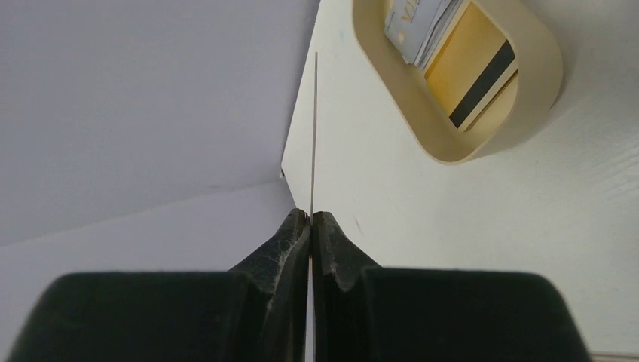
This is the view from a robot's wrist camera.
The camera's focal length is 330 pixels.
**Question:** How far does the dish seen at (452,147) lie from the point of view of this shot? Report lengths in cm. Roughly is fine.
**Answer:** 25 cm.

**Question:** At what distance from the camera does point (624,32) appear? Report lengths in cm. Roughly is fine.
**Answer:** 16 cm.

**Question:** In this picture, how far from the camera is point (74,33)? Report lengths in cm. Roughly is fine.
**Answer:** 38 cm.

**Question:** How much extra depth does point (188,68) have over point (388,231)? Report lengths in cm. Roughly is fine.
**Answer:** 8 cm.

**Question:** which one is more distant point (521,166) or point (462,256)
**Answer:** Point (462,256).

